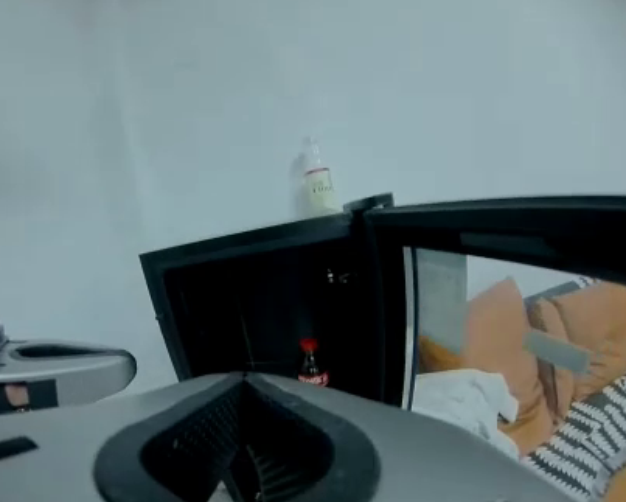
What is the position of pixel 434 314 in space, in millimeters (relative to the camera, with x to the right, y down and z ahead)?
(142, 70, 264)

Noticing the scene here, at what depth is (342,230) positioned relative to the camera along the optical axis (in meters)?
0.332

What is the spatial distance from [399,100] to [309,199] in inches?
15.91

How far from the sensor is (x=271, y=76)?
1.933 ft

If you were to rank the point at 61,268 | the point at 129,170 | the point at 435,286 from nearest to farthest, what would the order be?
the point at 435,286 < the point at 61,268 < the point at 129,170

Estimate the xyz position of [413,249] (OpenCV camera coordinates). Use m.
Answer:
(0.115, -0.002, 0.270)

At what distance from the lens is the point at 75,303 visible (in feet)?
1.266

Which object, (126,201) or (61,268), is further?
(126,201)

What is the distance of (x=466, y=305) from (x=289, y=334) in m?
0.511

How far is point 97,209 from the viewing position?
502 millimetres

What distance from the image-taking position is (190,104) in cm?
57.3

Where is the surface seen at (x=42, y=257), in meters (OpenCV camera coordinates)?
(-0.611, 0.004, 0.315)

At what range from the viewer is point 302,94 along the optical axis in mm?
606

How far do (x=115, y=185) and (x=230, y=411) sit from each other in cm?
80.7

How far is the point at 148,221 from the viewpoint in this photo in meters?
0.606

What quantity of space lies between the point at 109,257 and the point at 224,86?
0.622 meters

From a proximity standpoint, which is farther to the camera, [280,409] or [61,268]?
[61,268]

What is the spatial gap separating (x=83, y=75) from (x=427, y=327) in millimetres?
1126

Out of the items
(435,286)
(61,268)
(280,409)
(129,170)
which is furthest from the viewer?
(129,170)

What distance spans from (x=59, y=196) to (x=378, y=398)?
833mm

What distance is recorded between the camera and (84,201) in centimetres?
46.0

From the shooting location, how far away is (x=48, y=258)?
33.1 cm

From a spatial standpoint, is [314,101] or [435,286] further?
[314,101]
